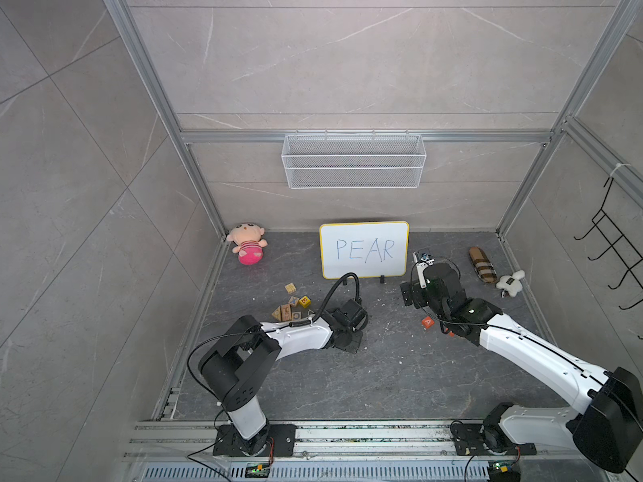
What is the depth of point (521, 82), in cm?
83.5
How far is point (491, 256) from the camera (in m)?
1.156
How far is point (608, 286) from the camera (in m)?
0.725
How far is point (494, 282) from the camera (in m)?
1.050
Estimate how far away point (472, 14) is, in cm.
71.5
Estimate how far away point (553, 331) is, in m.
1.003
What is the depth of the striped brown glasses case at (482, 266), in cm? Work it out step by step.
Endpoints: (471, 247), (493, 284)
True size ~ 16.7 cm
Size in pixels = sqrt((493 - 471)**2 + (284 - 247)**2) = 43 px
Focal length ~ 290 px
Distance = focal length * true size / size in pixels = 290 * 16.7 / 43 = 112.6 cm
